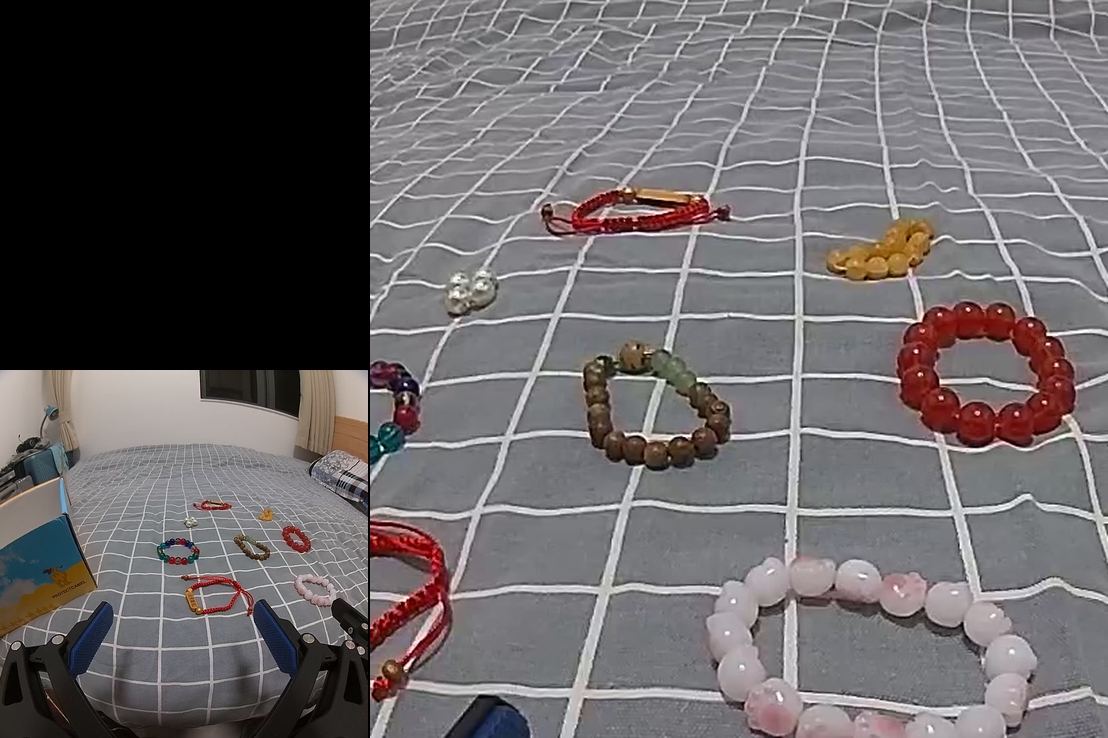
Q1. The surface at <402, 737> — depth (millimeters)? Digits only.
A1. 174

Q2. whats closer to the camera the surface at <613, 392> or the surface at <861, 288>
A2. surface at <613, 392>

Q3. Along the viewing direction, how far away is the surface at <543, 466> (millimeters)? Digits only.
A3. 270

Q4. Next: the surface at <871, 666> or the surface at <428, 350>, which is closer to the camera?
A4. surface at <871, 666>

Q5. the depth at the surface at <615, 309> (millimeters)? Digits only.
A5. 349

